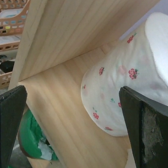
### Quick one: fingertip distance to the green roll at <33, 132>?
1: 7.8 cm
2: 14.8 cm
2

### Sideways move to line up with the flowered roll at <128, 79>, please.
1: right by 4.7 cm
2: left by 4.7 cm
1

